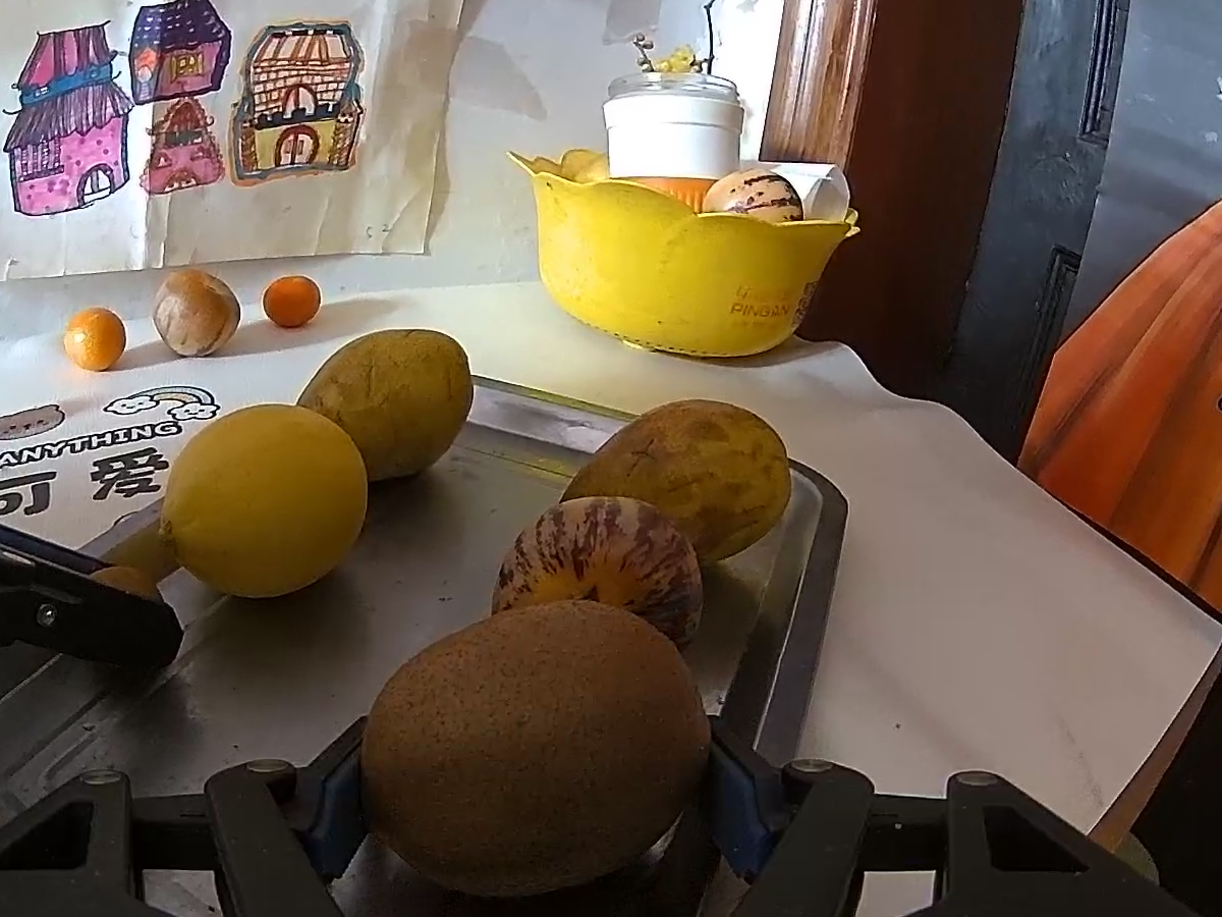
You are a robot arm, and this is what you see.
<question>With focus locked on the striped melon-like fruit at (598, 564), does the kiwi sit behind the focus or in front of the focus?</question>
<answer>in front of the focus</answer>
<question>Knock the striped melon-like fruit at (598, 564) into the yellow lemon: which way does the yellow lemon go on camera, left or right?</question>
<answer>left</answer>
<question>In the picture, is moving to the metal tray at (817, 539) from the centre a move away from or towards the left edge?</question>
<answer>away from</answer>
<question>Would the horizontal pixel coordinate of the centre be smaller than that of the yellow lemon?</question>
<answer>no</answer>
